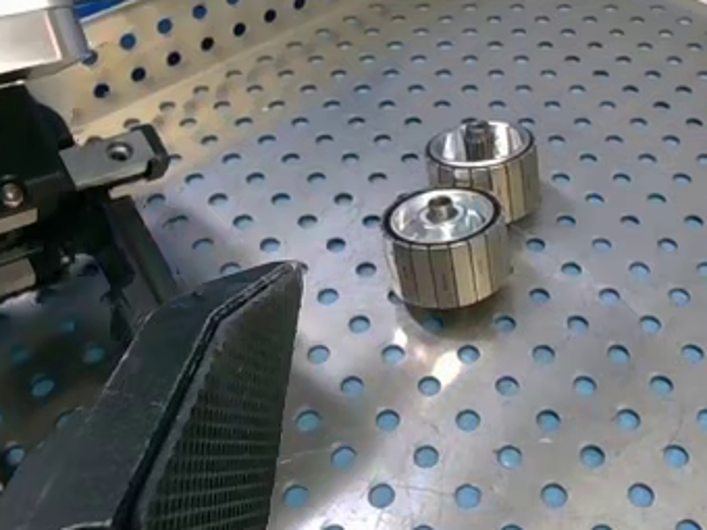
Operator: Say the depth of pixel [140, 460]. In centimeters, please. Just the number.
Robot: 6.5
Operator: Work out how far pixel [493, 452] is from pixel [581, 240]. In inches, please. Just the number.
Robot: 3.1
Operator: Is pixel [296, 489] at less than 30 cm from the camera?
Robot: yes
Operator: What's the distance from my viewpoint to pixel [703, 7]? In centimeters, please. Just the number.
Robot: 33.9
